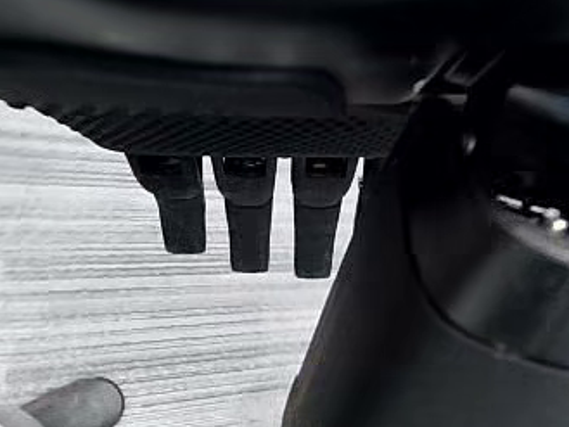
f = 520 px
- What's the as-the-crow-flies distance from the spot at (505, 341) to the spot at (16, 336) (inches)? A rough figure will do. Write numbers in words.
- twenty-two inches
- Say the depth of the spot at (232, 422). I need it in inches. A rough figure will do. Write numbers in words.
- twenty-two inches
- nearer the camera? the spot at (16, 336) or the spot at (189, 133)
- the spot at (189, 133)
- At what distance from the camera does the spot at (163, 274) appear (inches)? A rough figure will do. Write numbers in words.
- twenty-three inches
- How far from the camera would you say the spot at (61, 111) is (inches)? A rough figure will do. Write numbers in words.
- three inches
